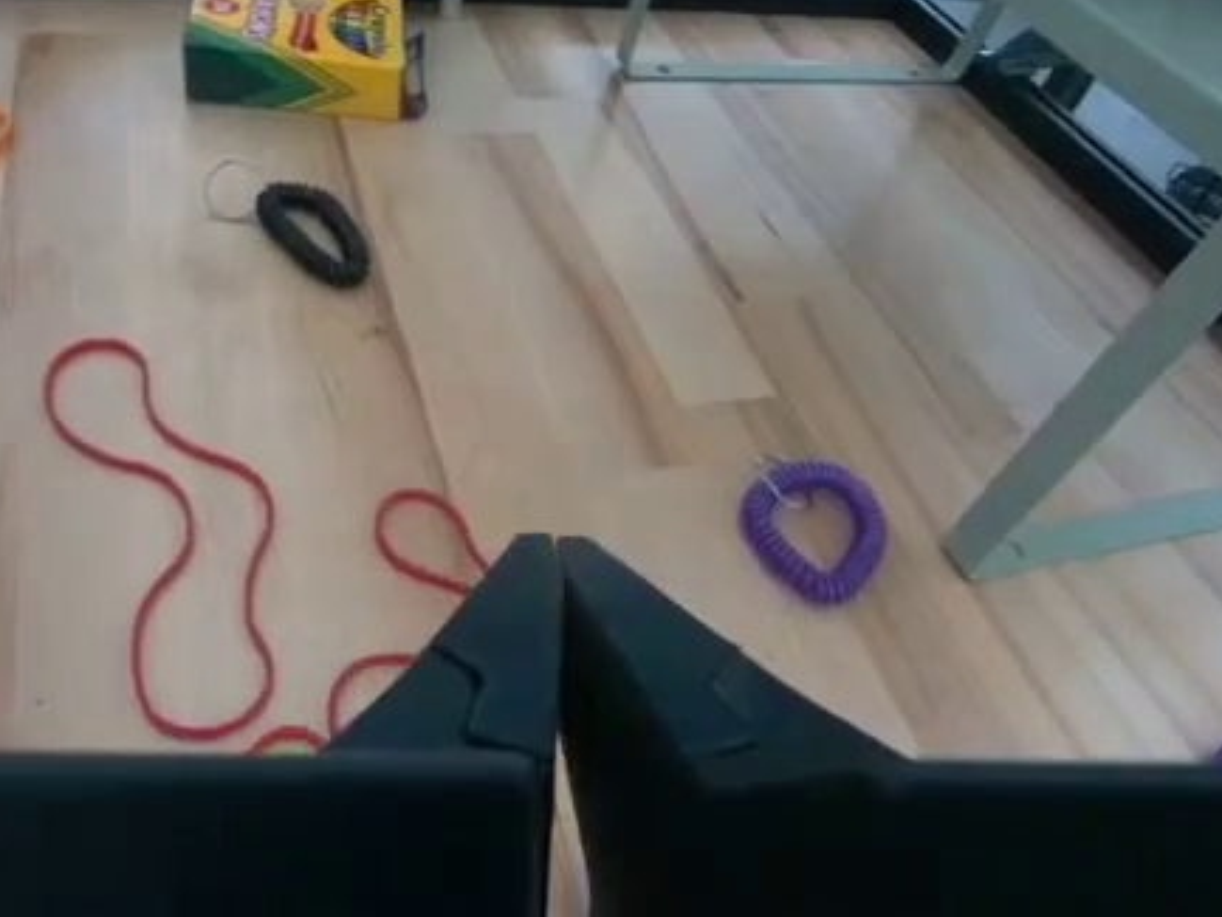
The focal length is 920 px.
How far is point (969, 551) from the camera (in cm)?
29.5
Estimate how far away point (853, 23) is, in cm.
59.2
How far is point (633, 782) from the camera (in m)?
0.070
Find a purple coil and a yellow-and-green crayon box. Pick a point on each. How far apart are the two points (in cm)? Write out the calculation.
Purple coil: pixel (822, 588), depth ≈ 28.2 cm
Yellow-and-green crayon box: pixel (303, 46), depth ≈ 40.6 cm
Gap in the image plane ≈ 28.6 cm
Depth gap = 40.6 − 28.2 = 12.4 cm
Total distance = √(gap in the image plane² + depth gap²) = √(28.6² + 12.4²) = 31.2 cm
